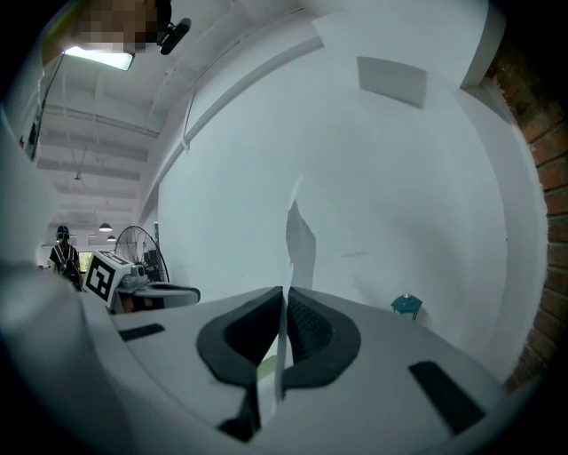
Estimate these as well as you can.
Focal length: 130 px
Along the camera's viewing axis, the spot at column 334, row 285 is 39.1 centimeters out.
Of the spot at column 219, row 203 and the spot at column 165, row 234, the one nearer the lens is the spot at column 219, row 203.
The actual distance between the spot at column 362, row 301 and the spot at column 226, row 185 is close to 76.7 centimeters.
